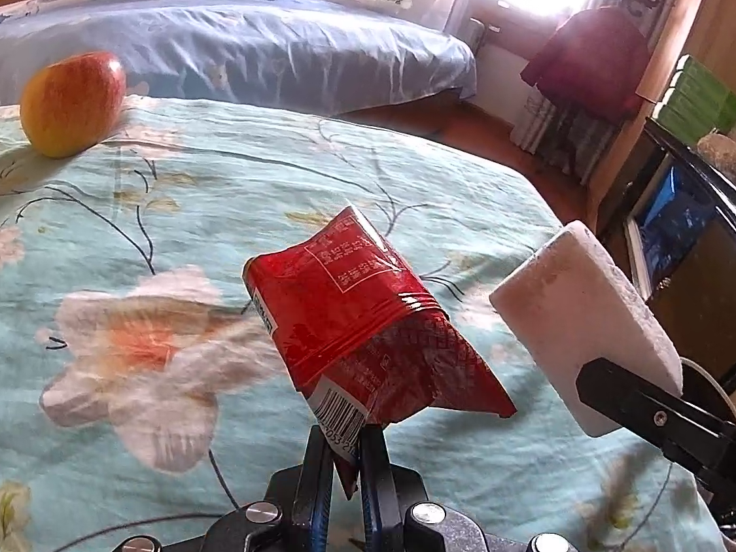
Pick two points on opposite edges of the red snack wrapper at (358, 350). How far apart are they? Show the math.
Physical span ≈ 4.3 cm
Edge pixels: (296, 389), (437, 302)
Apparent span = √((437 − 296)² + (389 − 302)²) = 166 px
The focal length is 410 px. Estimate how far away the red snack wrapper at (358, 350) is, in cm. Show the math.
Distance = focal length × physical span / apparent span = 410 × 4.3 / 166 = 10.6 cm
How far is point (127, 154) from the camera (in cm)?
24.7
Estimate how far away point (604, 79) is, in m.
1.423
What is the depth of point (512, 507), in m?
0.147
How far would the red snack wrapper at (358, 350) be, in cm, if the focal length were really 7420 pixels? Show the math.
Distance = focal length × physical span / apparent span = 7420 × 4.3 / 166 = 192.2 cm
